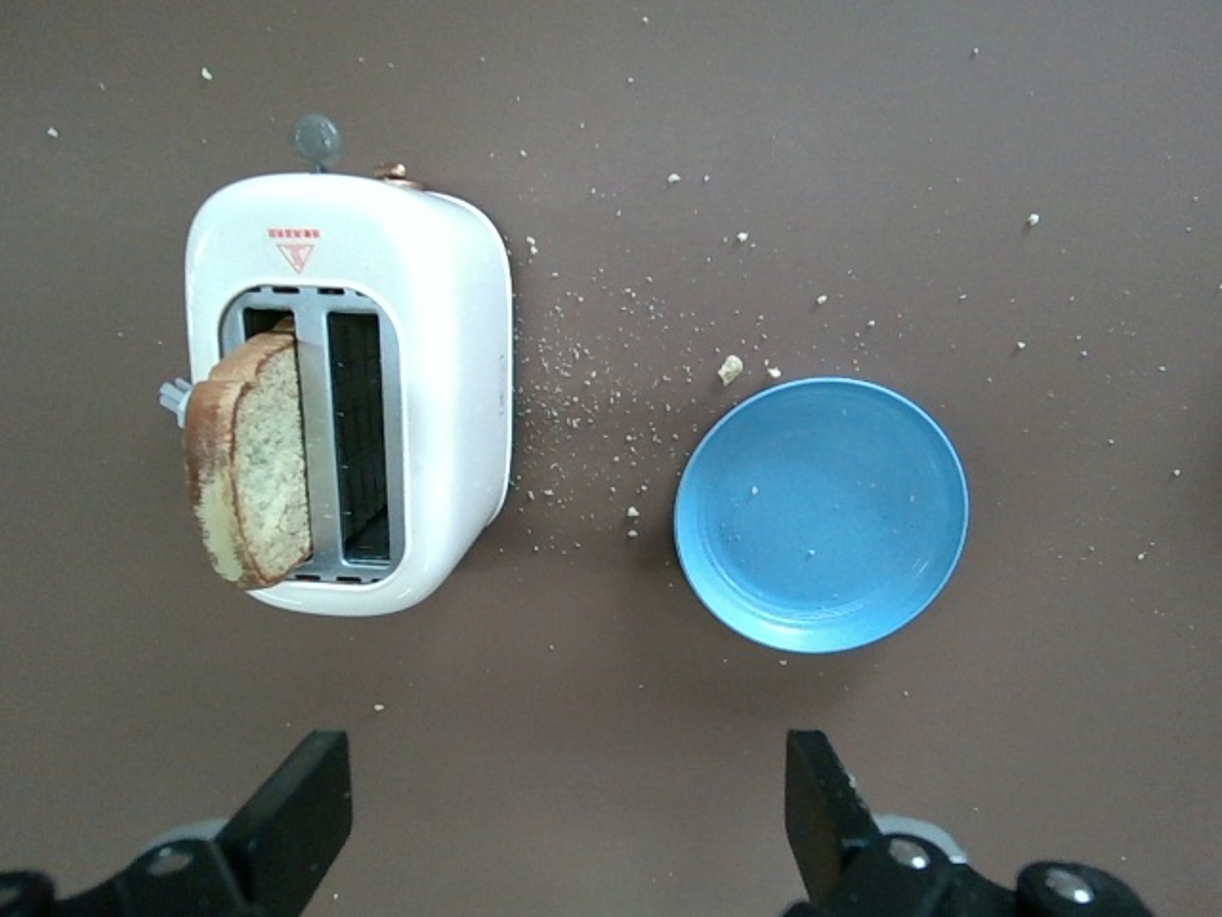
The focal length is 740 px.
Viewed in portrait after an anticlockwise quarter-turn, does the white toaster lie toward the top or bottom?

bottom

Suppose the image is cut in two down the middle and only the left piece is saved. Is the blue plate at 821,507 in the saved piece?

no

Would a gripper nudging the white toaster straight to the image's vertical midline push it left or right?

right

